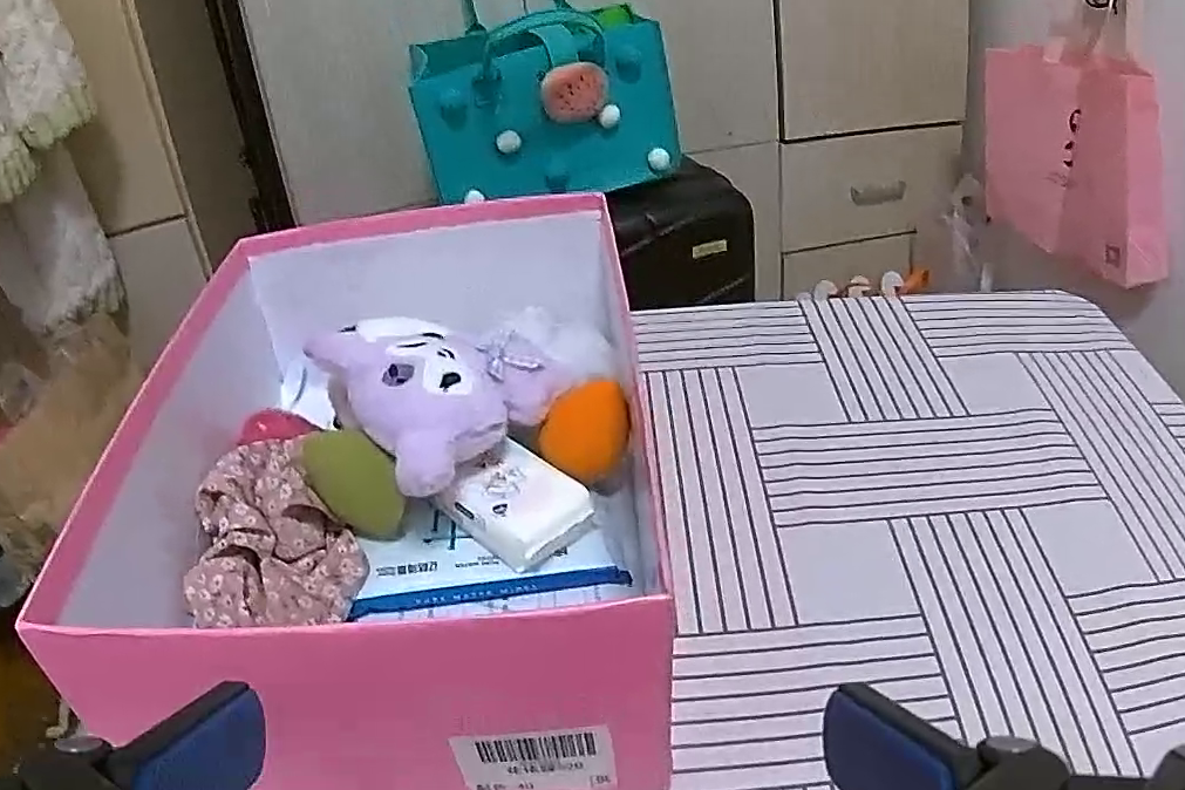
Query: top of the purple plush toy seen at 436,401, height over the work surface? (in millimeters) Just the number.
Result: 90
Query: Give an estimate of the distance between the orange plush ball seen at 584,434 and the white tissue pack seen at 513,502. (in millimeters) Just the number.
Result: 44
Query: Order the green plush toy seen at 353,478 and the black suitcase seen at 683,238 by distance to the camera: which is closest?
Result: green plush toy
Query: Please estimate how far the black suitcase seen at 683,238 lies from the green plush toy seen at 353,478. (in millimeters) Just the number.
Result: 749
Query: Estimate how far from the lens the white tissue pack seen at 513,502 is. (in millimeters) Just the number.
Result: 369
